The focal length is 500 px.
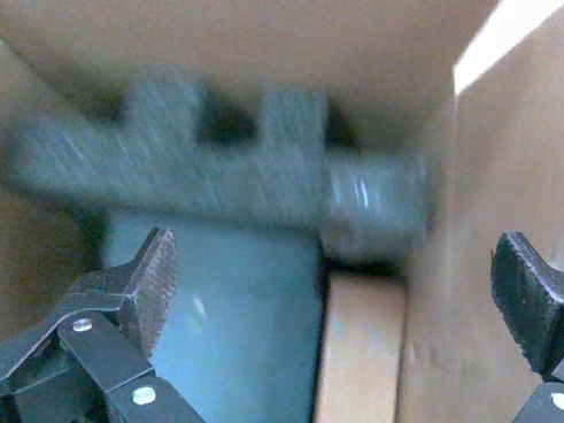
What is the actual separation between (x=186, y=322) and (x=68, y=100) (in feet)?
0.572

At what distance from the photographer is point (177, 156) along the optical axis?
11.50 inches

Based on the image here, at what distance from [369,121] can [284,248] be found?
4.14 inches

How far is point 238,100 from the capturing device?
1.057 feet

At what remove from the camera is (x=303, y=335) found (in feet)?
1.135

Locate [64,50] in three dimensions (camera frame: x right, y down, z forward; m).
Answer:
(-0.127, -0.095, 0.301)

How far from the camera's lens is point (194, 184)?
0.288 meters

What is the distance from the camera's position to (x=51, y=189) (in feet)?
0.965

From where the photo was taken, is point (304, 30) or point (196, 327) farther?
point (196, 327)

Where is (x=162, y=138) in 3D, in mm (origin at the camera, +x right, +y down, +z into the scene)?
(-69, -42, 295)

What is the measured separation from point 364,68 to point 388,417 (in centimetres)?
21.8

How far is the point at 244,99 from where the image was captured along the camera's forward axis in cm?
31.9

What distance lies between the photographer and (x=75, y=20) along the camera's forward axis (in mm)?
275

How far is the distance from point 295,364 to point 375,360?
0.184ft

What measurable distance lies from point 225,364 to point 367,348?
99 millimetres

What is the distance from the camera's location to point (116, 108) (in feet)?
1.152

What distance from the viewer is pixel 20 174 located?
294mm

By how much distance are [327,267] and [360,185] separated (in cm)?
8.5

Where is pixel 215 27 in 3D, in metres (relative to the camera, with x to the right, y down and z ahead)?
(-0.035, -0.096, 0.265)
